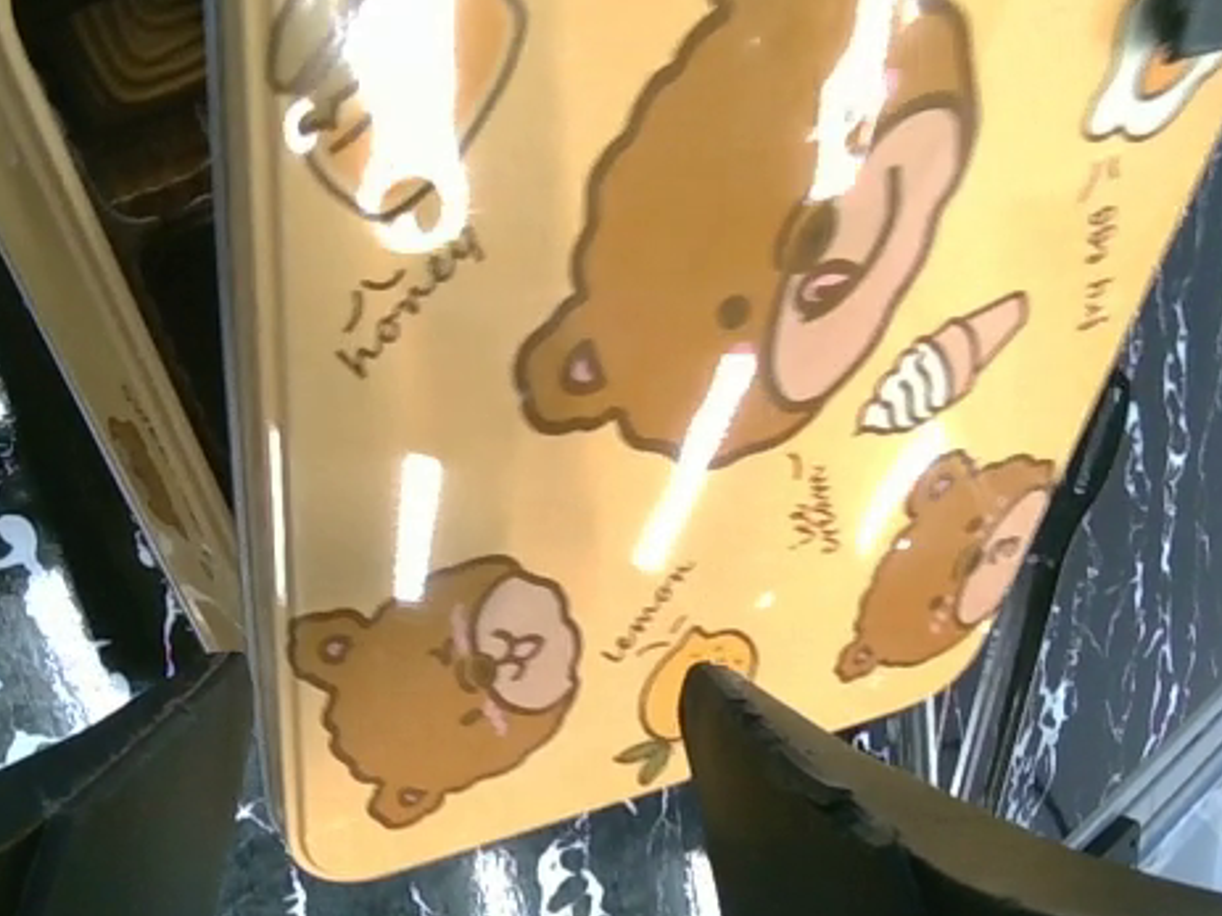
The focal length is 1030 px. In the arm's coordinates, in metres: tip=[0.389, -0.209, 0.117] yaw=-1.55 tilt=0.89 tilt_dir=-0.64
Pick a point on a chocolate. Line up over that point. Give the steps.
Chocolate: at (146, 56)
Where the gripper would land: (370, 643)
Gap right in the image ≈ -0.016 m
Gap up in the image ≈ 0.096 m
Image right, in the arm's axes = (cos(yaw), sin(yaw)) = (cos(-1.55), sin(-1.55)) = (0.021, -1.000)
Image up, in the arm's axes = (-sin(yaw), cos(yaw)) = (1.000, 0.021)
Move = gap right × image right + gap up × image up = -0.016 × (0.021, -1.000) + 0.096 × (1.000, 0.021) = (0.096, 0.018) m
New position = tip + move = (0.389, -0.209) + (0.096, 0.018) = (0.485, -0.191) m
Length of the move = √(0.096² + 0.018²) = 0.098 m
Lined up already (within 0.02 m)? 0.098 ≥ 0.02, so no
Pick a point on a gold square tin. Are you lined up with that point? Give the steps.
Gold square tin: at (56, 228)
Where the gripper would land: (370, 643)
Gap right in the image ≈ -0.036 m
Gap up in the image ≈ 0.066 m
Image right, in the arm's axes = (cos(yaw), sin(yaw)) = (cos(-1.55), sin(-1.55)) = (0.021, -1.000)
Image up, in the arm's axes = (-sin(yaw), cos(yaw)) = (1.000, 0.021)
Move = gap right × image right + gap up × image up = -0.036 × (0.021, -1.000) + 0.066 × (1.000, 0.021) = (0.065, 0.037) m
New position = tip + move = (0.389, -0.209) + (0.065, 0.037) = (0.454, -0.172) m
Length of the move = √(0.065² + 0.037²) = 0.075 m
Lined up (within 0.02 m)? 0.075 ≥ 0.02, so no
